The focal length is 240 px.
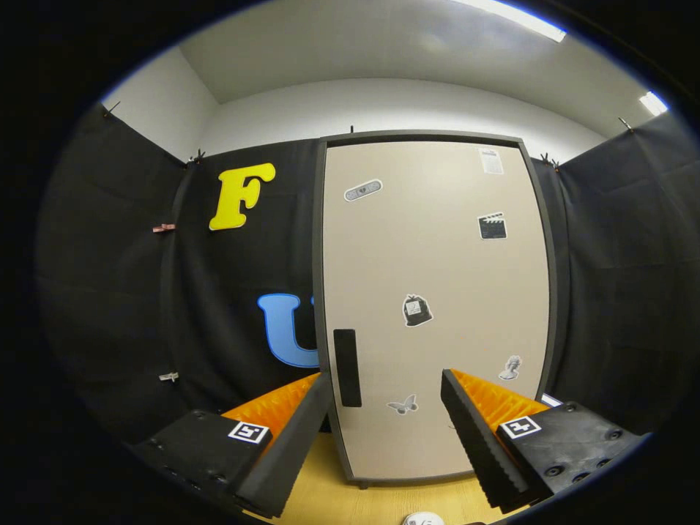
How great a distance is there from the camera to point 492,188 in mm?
293

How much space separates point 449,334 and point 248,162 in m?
0.99

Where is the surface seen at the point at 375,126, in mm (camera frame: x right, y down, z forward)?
(87, -697, 905)

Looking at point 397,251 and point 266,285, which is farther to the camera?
point 266,285

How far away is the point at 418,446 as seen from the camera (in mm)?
261

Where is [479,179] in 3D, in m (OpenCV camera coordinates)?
(0.186, -0.145, 0.299)

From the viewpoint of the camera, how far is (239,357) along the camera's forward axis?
0.74 meters

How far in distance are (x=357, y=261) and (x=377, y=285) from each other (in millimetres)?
46

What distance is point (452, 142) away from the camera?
1.032ft

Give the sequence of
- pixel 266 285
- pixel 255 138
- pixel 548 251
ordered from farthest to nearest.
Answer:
pixel 255 138 → pixel 266 285 → pixel 548 251

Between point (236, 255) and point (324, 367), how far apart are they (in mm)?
642

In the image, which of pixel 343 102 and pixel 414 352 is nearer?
pixel 414 352

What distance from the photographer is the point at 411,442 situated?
0.869ft

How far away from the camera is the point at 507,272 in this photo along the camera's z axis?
0.27 meters

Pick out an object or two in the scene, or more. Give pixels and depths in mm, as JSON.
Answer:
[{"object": "dark handle", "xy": [347, 367], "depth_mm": 300}]

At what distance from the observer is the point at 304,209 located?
80.8cm

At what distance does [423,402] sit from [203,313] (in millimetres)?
808

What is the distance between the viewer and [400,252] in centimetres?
31.1
